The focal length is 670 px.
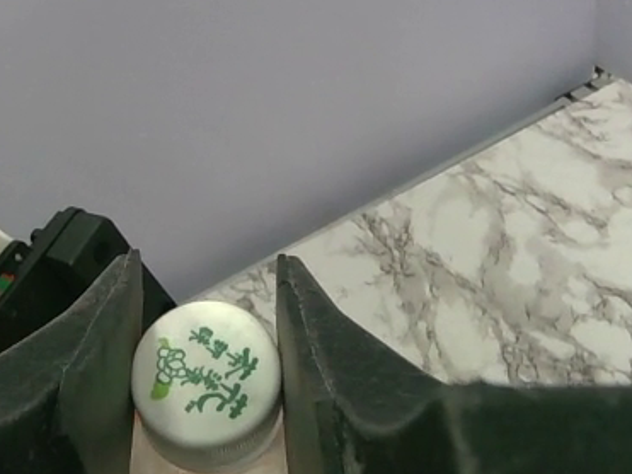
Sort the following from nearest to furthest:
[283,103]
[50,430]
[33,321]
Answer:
1. [50,430]
2. [33,321]
3. [283,103]

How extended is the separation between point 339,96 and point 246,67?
12.3 centimetres

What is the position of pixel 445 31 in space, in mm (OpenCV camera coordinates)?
(141, -225, 734)

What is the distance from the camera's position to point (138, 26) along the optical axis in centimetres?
57.0

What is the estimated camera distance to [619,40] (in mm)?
815

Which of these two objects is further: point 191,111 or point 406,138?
point 406,138

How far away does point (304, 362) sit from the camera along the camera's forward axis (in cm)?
9.7

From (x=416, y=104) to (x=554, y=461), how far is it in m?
0.776

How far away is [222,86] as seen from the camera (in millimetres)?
651

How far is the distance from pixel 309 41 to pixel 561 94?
388 mm

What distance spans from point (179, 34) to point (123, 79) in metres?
0.066

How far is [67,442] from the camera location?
84 millimetres

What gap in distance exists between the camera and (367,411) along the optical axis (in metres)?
0.068

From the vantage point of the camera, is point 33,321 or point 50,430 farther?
point 33,321

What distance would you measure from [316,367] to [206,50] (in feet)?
1.879

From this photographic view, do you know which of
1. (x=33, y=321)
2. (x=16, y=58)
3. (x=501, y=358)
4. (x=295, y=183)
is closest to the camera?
(x=33, y=321)

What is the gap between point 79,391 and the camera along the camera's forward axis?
0.089 meters

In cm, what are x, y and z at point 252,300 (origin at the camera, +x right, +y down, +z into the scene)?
(-7.2, 7.1, 75.8)

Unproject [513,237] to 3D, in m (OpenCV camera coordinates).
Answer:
(0.206, -0.001, 0.731)

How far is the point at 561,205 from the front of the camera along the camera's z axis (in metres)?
0.743

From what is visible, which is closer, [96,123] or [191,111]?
[96,123]

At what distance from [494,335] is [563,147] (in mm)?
257

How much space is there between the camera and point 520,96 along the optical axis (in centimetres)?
85.3
